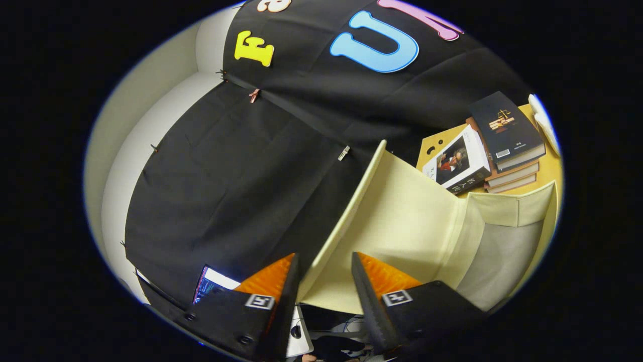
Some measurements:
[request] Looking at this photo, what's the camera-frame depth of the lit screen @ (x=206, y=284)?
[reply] About 426 mm.
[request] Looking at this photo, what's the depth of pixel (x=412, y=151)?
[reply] About 795 mm.
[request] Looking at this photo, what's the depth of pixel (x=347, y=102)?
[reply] About 712 mm.
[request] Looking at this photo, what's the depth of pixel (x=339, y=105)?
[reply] About 755 mm.
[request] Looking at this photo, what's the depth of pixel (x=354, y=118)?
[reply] About 803 mm.
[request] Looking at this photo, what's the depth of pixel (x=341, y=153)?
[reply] About 985 mm.
